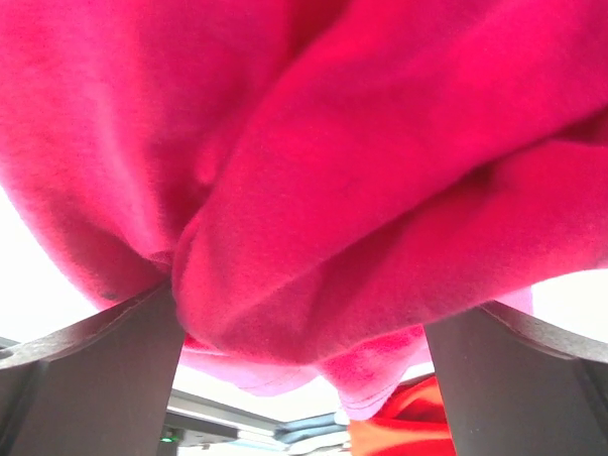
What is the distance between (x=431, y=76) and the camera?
0.083 metres

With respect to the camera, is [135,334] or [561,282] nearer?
[135,334]

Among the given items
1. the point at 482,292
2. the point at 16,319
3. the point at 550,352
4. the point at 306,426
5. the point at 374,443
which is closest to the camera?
the point at 550,352

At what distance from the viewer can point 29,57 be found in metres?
0.079

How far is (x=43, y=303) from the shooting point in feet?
0.525

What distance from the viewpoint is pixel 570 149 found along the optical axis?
0.084 metres

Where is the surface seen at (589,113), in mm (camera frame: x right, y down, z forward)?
(61, -25, 83)

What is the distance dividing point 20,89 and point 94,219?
36 millimetres

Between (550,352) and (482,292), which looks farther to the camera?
(482,292)

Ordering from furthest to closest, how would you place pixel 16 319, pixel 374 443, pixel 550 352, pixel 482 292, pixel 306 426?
pixel 306 426 > pixel 374 443 > pixel 16 319 > pixel 482 292 > pixel 550 352

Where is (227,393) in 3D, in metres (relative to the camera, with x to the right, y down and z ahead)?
(-0.057, 0.124, 0.292)

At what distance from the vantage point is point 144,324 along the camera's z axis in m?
0.107

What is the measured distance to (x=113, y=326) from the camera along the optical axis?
9.2cm

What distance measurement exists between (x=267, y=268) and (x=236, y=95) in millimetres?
43

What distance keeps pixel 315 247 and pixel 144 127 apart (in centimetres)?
4.9

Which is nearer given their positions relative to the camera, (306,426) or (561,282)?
(561,282)

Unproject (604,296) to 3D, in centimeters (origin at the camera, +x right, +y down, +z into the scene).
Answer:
(14.3, 3.2, 18.4)

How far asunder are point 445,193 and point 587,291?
13.1cm

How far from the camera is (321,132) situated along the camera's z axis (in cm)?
8.7

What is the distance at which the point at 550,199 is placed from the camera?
0.278ft

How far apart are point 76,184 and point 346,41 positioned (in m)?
0.074

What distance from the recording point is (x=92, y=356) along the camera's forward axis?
0.081 meters

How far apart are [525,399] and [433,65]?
2.75 inches
